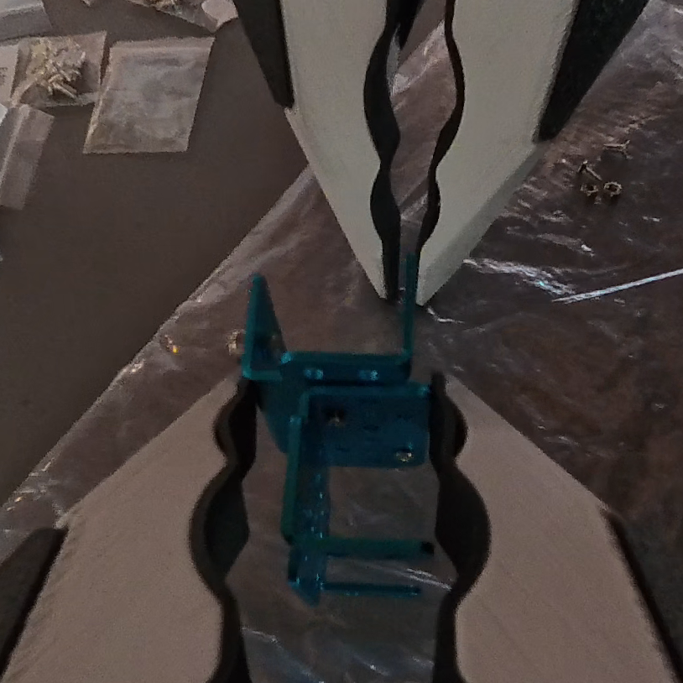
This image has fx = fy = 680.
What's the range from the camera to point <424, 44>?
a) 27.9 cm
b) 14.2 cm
a) 27.9 cm
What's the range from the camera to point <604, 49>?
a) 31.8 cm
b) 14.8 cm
b) 14.8 cm
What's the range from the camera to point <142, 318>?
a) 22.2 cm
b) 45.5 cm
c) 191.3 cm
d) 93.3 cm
a) 22.2 cm
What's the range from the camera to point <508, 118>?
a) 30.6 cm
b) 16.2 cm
b) 16.2 cm
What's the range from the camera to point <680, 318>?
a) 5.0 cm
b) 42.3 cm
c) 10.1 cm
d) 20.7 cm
d) 20.7 cm
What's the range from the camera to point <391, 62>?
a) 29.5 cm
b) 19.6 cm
b) 19.6 cm
